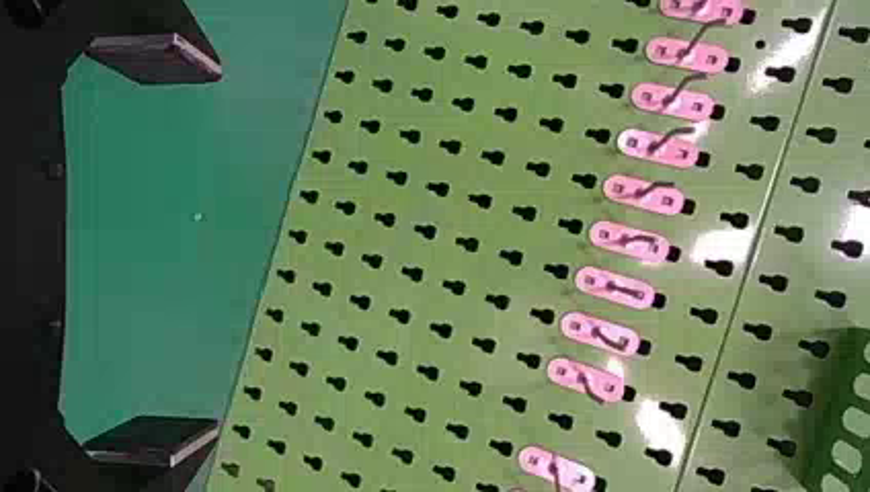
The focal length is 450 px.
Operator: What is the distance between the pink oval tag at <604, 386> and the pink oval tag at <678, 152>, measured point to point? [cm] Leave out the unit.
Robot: 26.8
